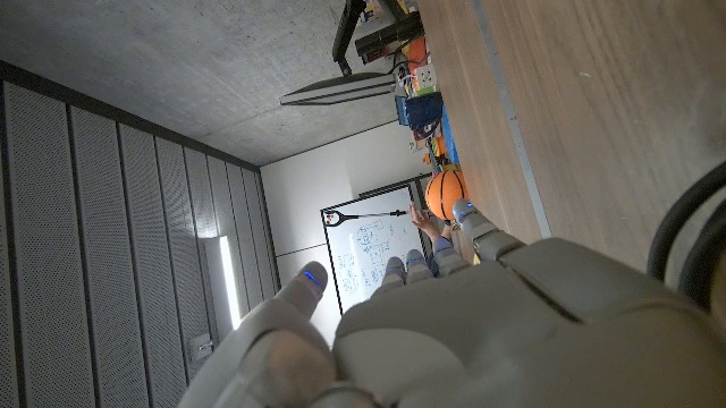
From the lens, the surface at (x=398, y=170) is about 2.4 m away.
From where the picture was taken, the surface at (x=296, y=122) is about 2.0 m away.
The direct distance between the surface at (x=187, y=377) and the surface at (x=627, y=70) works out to 2.0 m.
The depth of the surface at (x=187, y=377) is 1.4 m.
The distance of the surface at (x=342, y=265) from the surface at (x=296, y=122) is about 1.1 m.
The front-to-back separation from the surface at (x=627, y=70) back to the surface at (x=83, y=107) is 1.1 m.
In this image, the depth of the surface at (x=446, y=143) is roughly 0.7 m.
